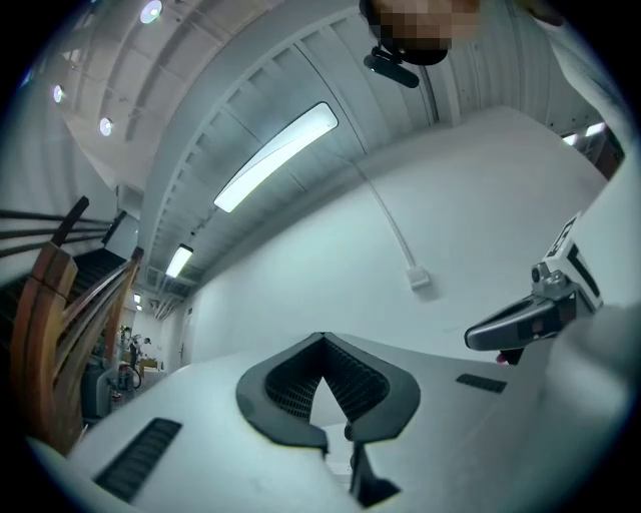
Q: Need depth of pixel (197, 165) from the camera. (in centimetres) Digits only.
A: 105.3
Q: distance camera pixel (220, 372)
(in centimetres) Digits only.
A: 110.0
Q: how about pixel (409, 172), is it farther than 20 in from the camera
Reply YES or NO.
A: YES.
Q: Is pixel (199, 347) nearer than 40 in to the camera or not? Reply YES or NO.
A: NO.
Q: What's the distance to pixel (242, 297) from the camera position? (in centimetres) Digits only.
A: 135.7
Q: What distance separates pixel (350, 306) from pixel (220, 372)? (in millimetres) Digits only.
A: 1470
